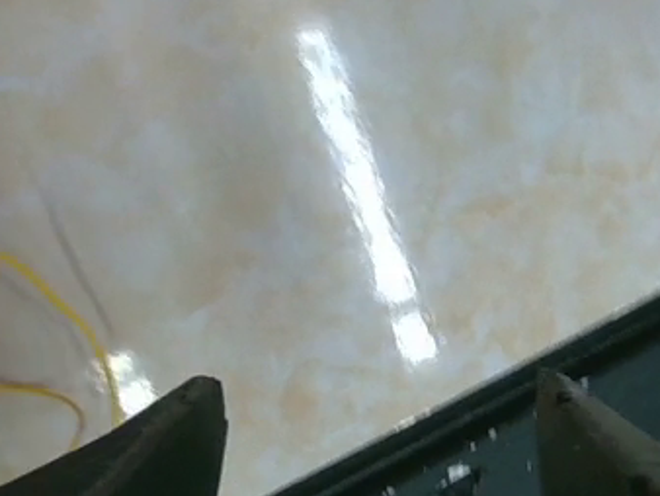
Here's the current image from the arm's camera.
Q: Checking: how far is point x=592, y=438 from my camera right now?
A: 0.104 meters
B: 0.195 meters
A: A
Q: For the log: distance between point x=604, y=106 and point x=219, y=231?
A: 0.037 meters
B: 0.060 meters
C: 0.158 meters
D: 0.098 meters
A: C
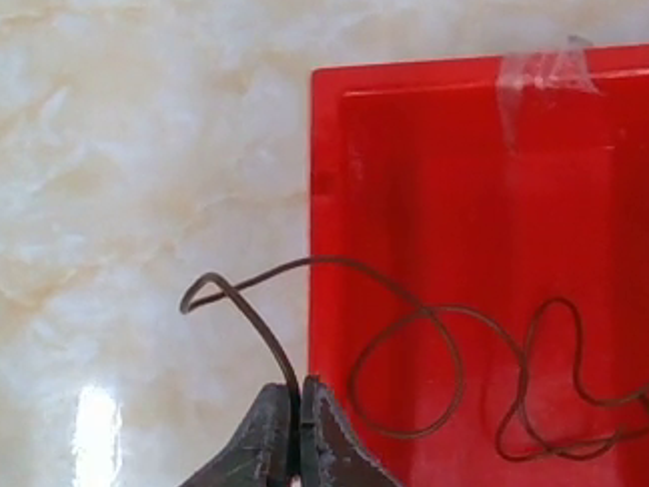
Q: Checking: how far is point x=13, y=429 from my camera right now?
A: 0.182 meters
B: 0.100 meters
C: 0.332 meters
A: C
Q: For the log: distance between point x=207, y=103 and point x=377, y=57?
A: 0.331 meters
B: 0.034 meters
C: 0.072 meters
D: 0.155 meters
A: C
